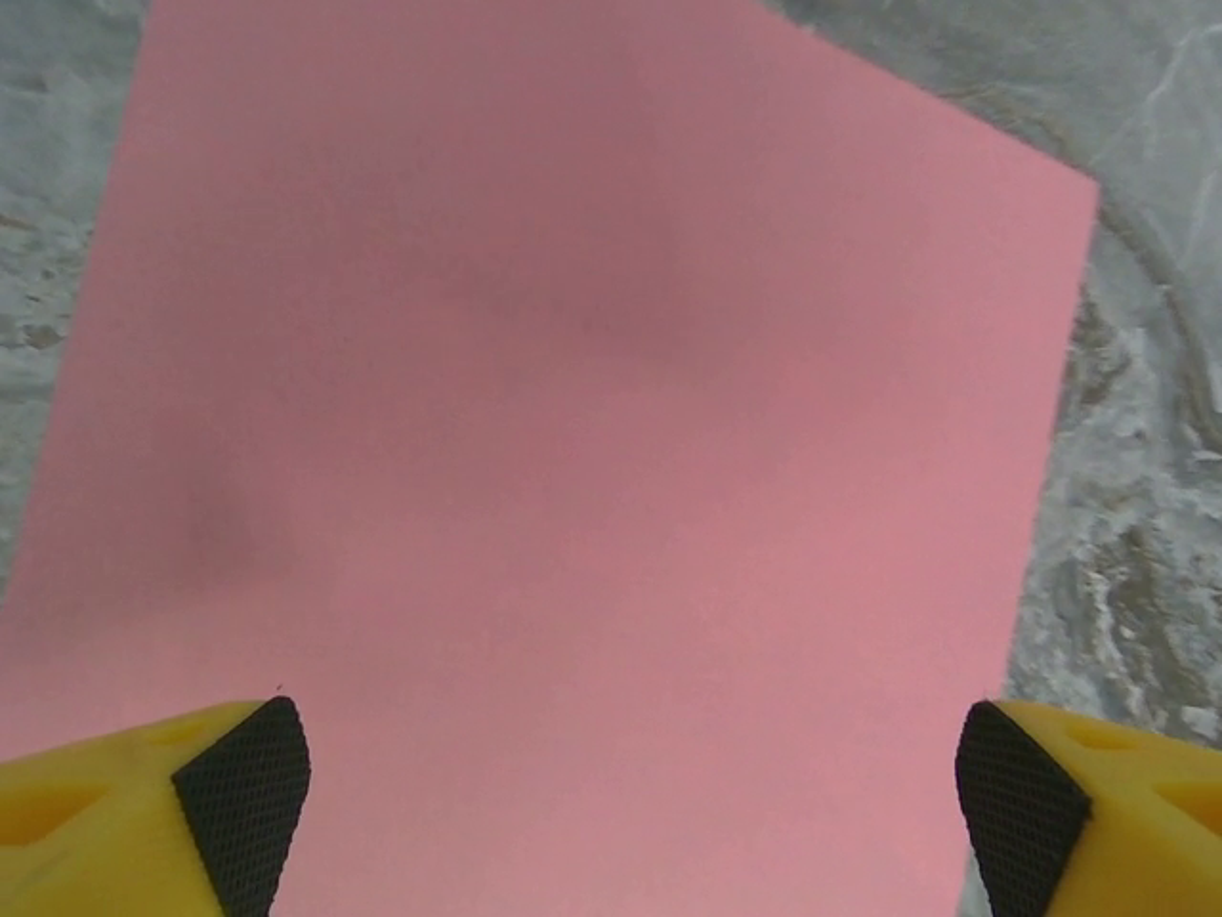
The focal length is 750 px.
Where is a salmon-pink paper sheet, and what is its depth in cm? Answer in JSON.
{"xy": [558, 396], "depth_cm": 13.0}
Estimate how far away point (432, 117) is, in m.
0.120
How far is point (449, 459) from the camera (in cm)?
12.4
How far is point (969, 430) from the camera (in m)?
0.165
